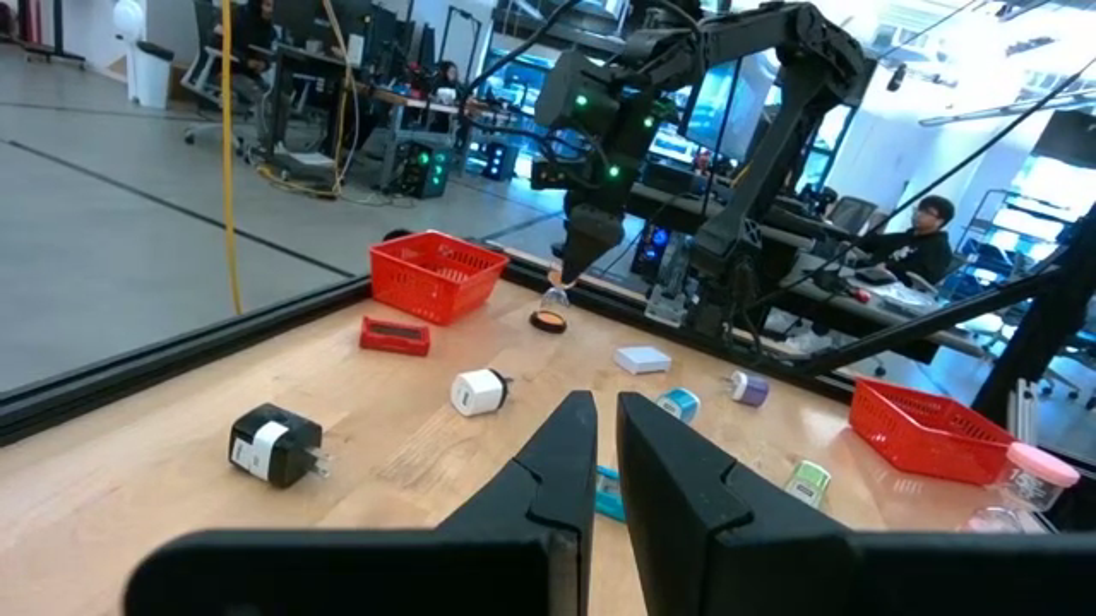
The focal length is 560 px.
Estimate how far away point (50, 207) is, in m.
2.65
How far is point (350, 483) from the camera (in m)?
0.33
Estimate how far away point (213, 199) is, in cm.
333.0
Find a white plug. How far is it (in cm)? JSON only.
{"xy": [476, 394], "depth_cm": 43.1}
